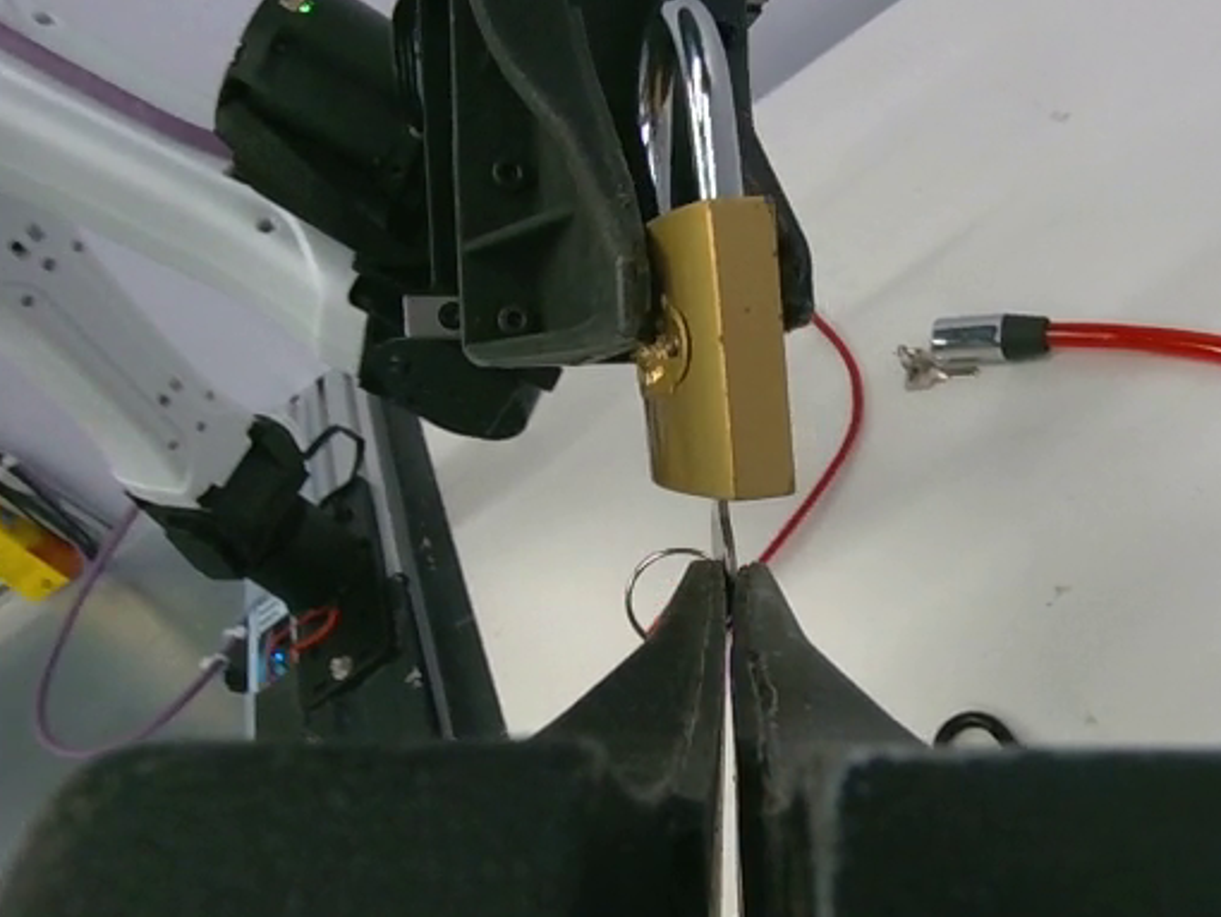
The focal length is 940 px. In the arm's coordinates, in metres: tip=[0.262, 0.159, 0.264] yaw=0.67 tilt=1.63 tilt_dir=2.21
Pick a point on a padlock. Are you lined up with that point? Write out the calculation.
Padlock: pixel (719, 381)
Spot straight below the gripper: (734, 580)
Error right in the image ≈ 0.017 m
Error up in the image ≈ 0.001 m
Image right, in the arm's axes = (cos(yaw), sin(yaw)) = (cos(0.67), sin(0.67)) = (0.784, 0.621)
Image up, in the arm's axes = (-sin(yaw), cos(yaw)) = (-0.621, 0.784)
Move = error right × image right + error up × image up = 0.017 × (0.784, 0.621) + 0.001 × (-0.621, 0.784) = (0.013, 0.011) m
Goal = tip + move = (0.262, 0.159) + (0.013, 0.011) = (0.275, 0.170) m
Length of the move = √(0.013² + 0.011²) = 0.017 m
Lined up (within 0.02 m)? 0.017 < 0.02, so yes
